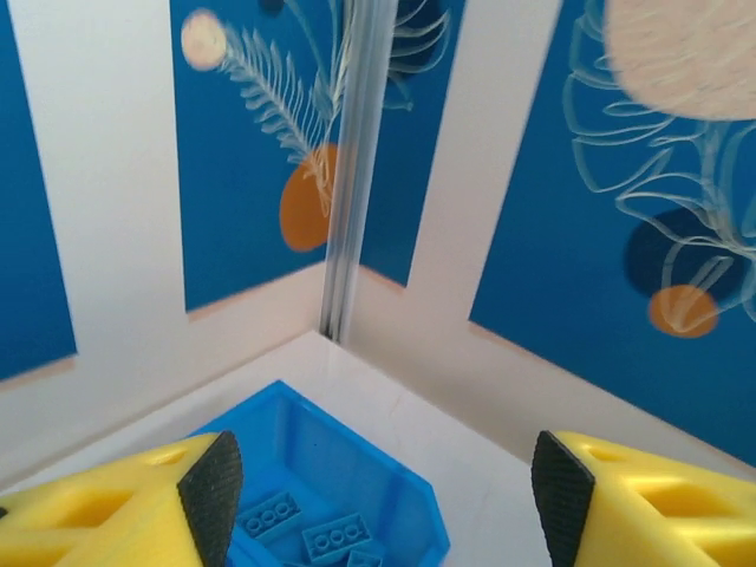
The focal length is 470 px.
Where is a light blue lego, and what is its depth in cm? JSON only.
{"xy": [332, 540], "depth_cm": 45.9}
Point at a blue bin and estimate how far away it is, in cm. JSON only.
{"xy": [315, 478], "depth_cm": 51.8}
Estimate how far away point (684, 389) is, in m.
0.515
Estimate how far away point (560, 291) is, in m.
0.573
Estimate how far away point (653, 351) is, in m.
0.524
